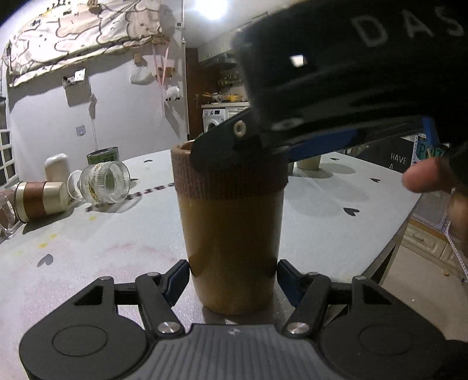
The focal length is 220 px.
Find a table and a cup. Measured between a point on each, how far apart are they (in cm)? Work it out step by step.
Table: pixel (336, 210), depth ~ 29.7 cm
Cup: pixel (231, 234), depth ~ 11.4 cm
Gap across the image ~ 15.4 cm
Depth gap = 29.7 - 11.4 = 18.3 cm
Distance = sqrt(gap across the image**2 + depth gap**2) = sqrt(15.4**2 + 18.3**2) = 23.9 cm
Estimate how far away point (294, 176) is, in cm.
43.4
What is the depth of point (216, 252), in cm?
11.9
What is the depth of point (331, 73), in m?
0.04
